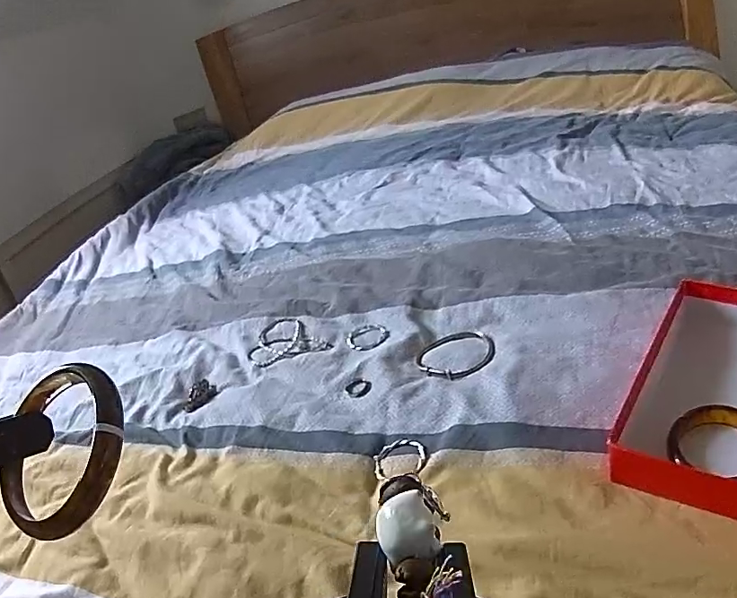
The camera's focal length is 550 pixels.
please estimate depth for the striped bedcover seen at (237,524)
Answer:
368 mm.
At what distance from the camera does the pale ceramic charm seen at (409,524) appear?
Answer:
105 mm.
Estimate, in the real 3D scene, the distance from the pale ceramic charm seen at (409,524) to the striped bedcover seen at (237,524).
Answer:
305 mm.
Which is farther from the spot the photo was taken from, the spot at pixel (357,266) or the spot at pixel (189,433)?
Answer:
The spot at pixel (357,266).
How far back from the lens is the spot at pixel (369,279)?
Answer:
681 mm.
